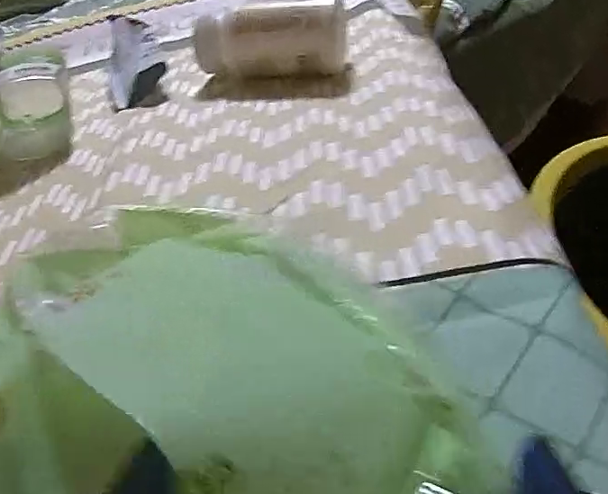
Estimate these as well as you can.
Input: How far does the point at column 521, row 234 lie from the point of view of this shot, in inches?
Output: 7.0 in
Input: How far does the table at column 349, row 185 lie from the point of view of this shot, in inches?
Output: 8.4 in
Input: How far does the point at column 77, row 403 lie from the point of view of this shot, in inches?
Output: 4.2 in
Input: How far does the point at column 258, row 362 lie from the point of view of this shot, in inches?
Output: 4.1 in
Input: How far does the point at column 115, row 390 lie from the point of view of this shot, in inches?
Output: 4.1 in
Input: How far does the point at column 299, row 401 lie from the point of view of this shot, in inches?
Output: 3.8 in
